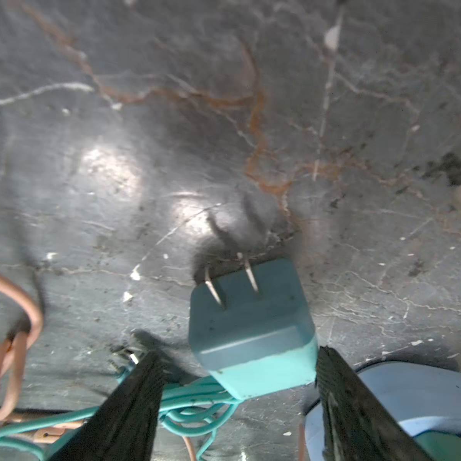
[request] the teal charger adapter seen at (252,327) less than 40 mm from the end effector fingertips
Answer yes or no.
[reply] Yes
